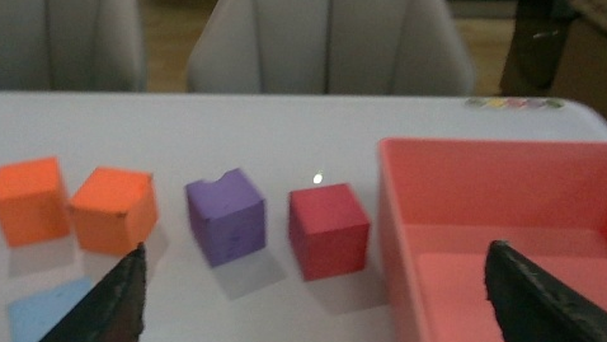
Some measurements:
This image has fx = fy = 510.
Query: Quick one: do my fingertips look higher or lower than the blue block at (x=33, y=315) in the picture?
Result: higher
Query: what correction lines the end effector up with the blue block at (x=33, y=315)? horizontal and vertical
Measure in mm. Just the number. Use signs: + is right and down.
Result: -178, 239
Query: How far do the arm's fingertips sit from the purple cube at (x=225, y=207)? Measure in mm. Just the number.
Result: 359
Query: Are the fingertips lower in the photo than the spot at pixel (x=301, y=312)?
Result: no
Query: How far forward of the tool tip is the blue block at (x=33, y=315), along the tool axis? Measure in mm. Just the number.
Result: 192
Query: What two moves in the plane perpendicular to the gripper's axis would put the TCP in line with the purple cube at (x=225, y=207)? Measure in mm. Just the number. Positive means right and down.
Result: -34, 209
